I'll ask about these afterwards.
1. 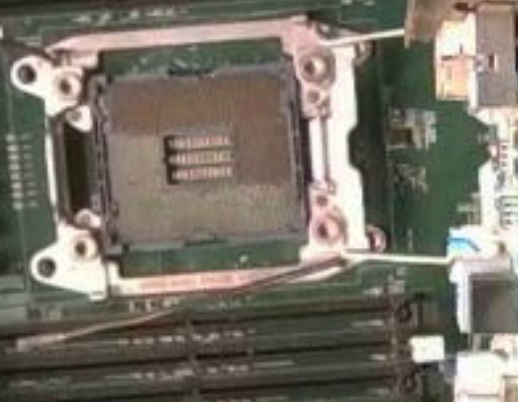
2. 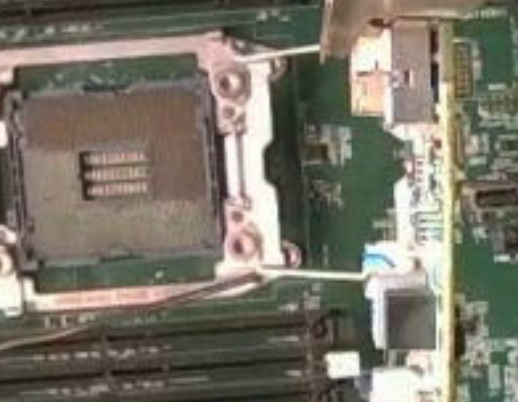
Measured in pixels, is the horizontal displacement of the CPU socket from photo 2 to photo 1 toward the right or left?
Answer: right
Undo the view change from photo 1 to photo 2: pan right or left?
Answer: left
